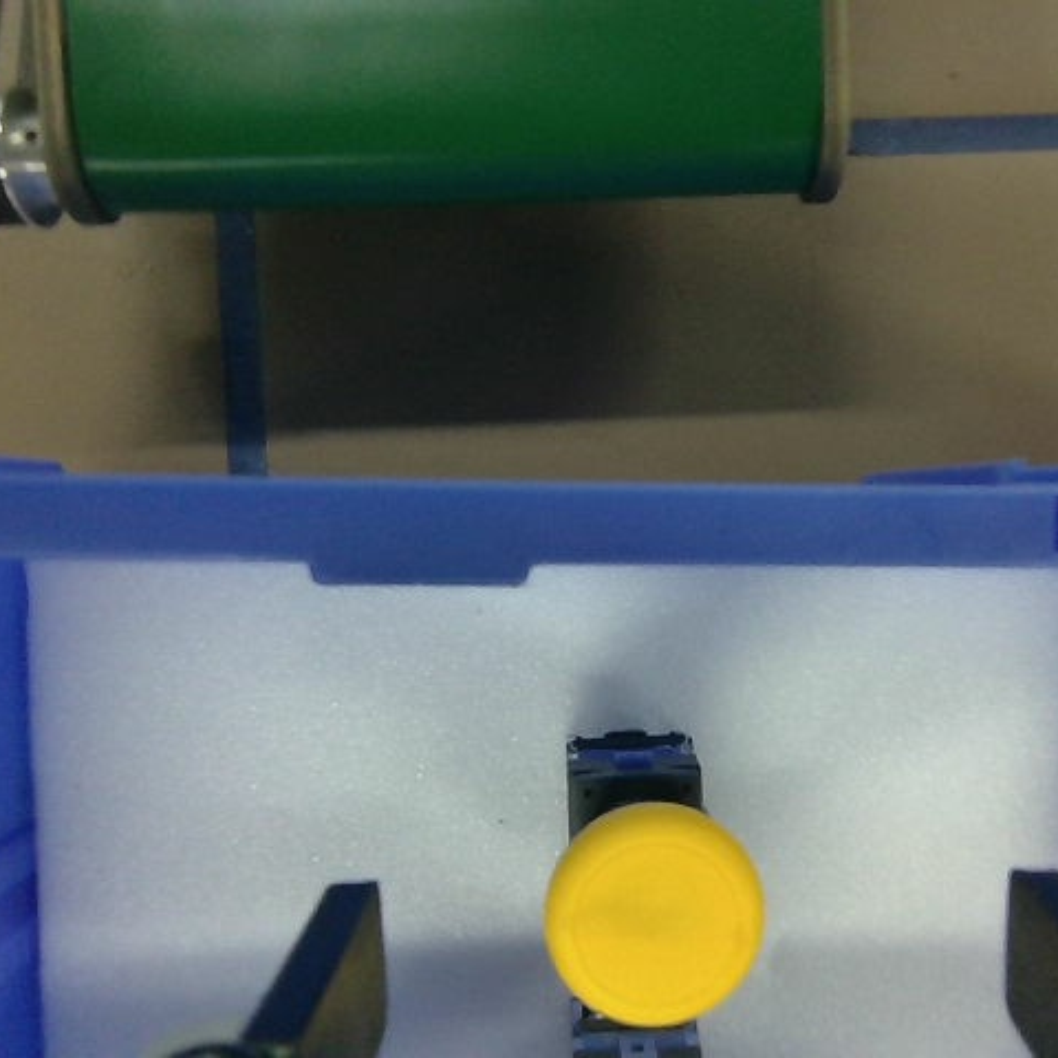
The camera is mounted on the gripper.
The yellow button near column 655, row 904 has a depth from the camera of 19.4 centimeters.
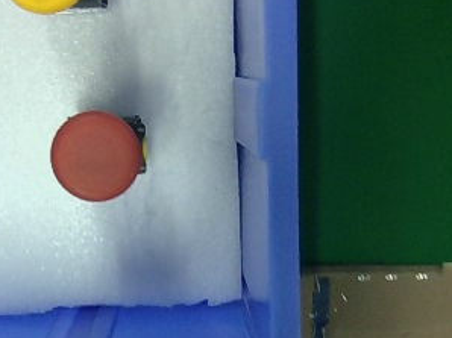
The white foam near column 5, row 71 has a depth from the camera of 37.2 centimeters.
